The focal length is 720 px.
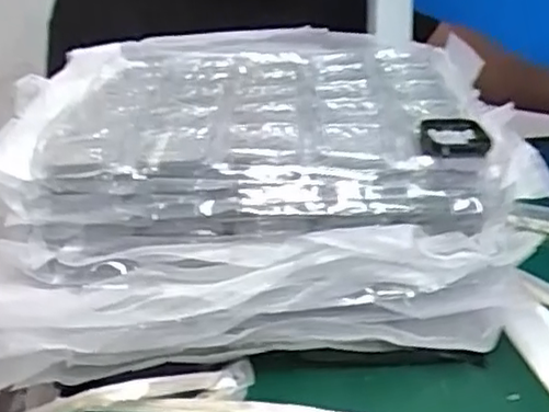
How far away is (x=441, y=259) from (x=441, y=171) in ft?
0.189

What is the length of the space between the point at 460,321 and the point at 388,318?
0.146 ft

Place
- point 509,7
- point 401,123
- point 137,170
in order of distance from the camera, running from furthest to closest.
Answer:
point 509,7, point 401,123, point 137,170

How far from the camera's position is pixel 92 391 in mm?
431

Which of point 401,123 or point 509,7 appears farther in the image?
point 509,7

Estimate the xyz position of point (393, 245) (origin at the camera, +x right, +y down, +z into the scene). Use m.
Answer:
(0.072, 0.024, 0.436)

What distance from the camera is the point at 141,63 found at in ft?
2.203

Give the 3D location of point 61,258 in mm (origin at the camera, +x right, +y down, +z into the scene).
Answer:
(-131, 32, 444)

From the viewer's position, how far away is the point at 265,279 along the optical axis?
1.440 feet

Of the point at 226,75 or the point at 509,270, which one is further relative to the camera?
the point at 226,75

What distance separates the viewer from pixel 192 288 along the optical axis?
445mm

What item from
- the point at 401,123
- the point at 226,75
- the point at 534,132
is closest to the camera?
the point at 401,123

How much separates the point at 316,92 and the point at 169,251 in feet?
0.576

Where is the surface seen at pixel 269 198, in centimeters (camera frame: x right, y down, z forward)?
(-0.3, -0.4, 43.2)

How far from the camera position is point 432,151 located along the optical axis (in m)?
0.416

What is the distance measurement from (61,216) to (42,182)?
2.4cm

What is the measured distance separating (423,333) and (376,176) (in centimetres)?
10.8

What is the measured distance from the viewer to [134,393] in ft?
1.418

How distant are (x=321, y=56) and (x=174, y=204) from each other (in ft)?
0.911

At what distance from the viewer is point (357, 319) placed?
17.96 inches

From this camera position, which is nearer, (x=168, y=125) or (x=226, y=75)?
(x=168, y=125)

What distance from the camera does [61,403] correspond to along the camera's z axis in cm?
43.5

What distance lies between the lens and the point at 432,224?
439mm
